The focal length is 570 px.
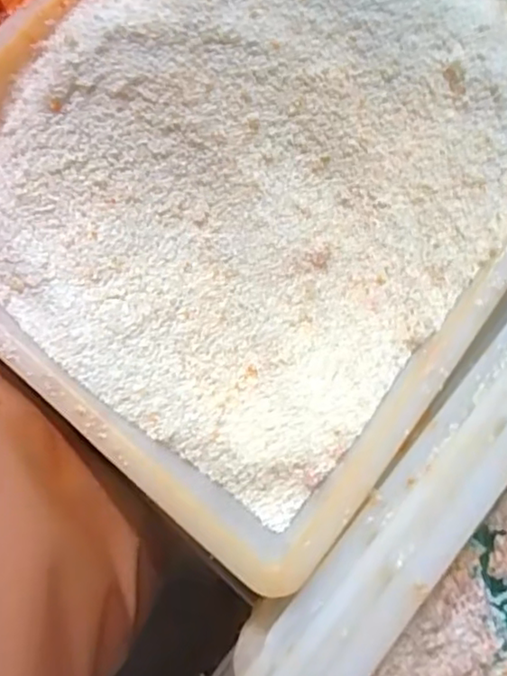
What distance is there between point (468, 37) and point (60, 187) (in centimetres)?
34.2

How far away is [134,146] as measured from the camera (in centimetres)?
44.4

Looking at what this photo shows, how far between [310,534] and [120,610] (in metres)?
0.154

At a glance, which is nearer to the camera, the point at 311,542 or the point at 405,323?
the point at 311,542

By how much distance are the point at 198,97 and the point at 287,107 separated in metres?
0.075

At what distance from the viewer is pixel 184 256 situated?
477mm

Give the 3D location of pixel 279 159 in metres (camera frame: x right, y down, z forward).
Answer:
(0.022, -0.153, 0.466)

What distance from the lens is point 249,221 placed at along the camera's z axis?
0.473 metres

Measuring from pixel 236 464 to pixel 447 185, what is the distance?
26.9cm

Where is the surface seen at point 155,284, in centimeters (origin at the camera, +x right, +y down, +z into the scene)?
(-7.7, -4.7, 46.4)

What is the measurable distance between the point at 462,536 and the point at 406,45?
1.164 ft

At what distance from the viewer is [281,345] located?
1.565ft

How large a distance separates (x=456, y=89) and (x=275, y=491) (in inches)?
13.37

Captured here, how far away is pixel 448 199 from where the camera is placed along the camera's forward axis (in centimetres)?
43.8

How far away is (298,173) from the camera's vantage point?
1.548 feet

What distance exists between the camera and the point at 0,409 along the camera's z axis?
0.384m

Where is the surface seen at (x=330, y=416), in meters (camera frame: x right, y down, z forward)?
(0.059, 0.053, 0.451)

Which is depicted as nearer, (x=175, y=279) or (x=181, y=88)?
(x=181, y=88)

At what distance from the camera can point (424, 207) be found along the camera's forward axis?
449mm

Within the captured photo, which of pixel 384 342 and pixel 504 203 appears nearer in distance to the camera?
pixel 504 203

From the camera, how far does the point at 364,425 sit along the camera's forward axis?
1.430 ft
